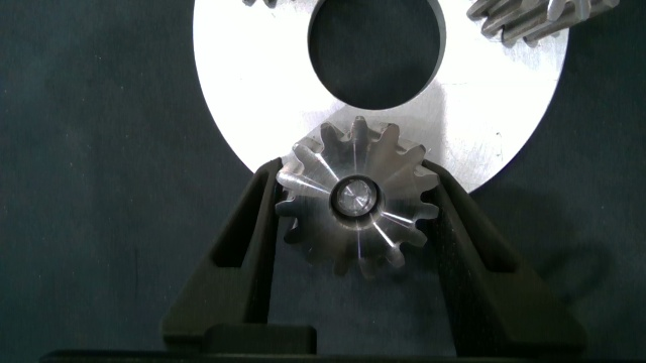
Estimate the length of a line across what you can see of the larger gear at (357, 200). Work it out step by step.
True size: about 4.2 cm
Endpoints: (355, 259), (360, 117)
Size in pixels = sqrt((360 - 355)^2 + (259 - 117)^2) = 142 px
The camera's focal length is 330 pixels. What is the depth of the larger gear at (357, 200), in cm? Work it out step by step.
Depth = focal length * true size / size in pixels = 330 * 4.2 / 142 = 9.8 cm
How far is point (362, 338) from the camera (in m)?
0.151
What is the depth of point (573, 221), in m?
0.137
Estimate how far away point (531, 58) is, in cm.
11.7
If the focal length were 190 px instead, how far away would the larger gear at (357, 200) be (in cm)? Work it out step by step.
Depth = focal length * true size / size in pixels = 190 * 4.2 / 142 = 5.6 cm
